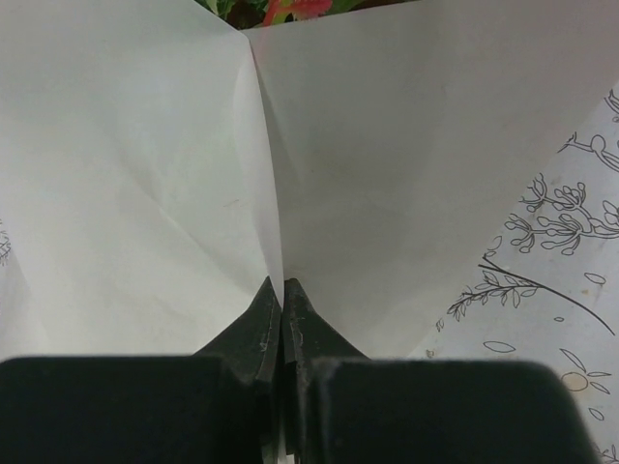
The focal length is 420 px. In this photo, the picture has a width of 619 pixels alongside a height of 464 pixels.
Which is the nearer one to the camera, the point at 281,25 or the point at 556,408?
the point at 556,408

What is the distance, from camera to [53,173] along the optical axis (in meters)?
0.197

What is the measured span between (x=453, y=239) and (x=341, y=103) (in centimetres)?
6.9

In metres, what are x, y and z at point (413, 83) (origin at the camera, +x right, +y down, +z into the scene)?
(0.038, -0.054, 0.155)

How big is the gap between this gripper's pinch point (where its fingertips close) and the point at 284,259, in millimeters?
32

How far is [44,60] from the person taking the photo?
0.580 feet

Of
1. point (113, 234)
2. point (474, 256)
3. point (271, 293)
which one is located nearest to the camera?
point (271, 293)

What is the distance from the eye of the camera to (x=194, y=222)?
0.187 meters

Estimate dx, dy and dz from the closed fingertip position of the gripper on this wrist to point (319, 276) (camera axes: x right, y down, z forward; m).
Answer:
(0.014, -0.001, 0.028)

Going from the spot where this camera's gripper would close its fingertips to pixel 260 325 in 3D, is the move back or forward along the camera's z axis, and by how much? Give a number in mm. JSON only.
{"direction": "back", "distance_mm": 53}

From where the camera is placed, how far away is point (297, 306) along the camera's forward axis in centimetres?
11.1

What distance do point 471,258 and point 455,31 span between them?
0.275ft

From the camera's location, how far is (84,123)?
18.6cm

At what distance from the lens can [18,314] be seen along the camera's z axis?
264 mm

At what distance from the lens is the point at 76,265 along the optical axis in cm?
21.1

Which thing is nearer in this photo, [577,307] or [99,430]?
[99,430]

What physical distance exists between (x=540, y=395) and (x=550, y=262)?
0.147 metres

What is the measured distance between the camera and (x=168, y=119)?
180 mm

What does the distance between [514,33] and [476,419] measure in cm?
15.1

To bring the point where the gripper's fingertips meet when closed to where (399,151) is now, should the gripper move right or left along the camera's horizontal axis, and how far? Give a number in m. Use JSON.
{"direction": "right", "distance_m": 0.044}

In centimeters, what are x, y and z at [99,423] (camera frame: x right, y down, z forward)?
(-1.5, 1.4, 2.9)

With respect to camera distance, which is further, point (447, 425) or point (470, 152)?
point (470, 152)

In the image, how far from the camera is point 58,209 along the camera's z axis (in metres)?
0.203

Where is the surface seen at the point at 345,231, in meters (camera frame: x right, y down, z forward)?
(0.014, 0.000, 0.172)

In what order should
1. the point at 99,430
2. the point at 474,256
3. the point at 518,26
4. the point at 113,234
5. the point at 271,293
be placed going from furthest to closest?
the point at 113,234 > the point at 474,256 > the point at 518,26 > the point at 271,293 > the point at 99,430

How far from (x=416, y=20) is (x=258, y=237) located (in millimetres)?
101

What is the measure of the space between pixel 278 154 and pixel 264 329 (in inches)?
3.72
